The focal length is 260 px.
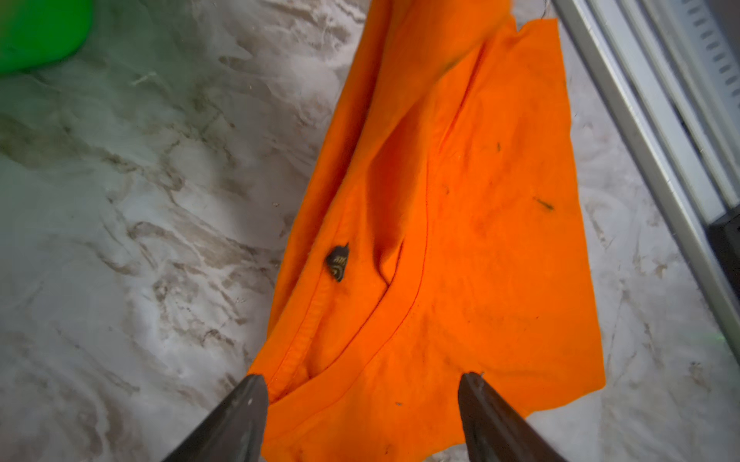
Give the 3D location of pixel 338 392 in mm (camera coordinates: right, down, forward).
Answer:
(-16, 84, 151)

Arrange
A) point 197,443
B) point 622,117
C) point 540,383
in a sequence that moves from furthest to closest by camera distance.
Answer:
point 622,117, point 540,383, point 197,443

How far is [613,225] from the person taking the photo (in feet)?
0.66

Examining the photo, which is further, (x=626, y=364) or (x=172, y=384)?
(x=626, y=364)

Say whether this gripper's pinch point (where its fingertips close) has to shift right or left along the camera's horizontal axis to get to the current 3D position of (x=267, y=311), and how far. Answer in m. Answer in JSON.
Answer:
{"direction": "left", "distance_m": 0.060}

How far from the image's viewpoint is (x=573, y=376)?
0.574ft

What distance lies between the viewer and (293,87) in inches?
6.89

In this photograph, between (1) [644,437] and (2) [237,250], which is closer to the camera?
(2) [237,250]

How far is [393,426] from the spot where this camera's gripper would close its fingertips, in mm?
83

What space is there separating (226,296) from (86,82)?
148 mm

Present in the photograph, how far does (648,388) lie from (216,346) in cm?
29.8

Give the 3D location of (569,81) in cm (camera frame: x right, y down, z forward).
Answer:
(16.6, -12.1, 21.2)

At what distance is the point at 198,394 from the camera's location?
14.6 cm

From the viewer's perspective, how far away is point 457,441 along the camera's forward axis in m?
0.16

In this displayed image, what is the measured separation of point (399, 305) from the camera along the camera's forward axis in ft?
0.53

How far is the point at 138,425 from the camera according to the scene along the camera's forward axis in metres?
0.14

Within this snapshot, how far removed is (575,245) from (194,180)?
10.29 inches

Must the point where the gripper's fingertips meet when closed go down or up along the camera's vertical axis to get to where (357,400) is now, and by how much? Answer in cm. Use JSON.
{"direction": "down", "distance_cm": 3.9}

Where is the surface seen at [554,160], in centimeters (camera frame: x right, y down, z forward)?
(14.0, -5.4, 19.2)

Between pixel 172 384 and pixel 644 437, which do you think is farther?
pixel 644 437

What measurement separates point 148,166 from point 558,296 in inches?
10.92

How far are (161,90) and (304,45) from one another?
9.6cm

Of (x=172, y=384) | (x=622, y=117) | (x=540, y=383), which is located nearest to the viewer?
(x=172, y=384)

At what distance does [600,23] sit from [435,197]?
0.22 meters

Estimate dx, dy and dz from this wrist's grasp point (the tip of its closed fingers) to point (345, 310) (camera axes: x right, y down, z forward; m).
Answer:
(-0.013, -0.010, 0.059)

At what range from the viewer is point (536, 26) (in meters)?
0.21

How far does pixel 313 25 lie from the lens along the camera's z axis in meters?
0.18
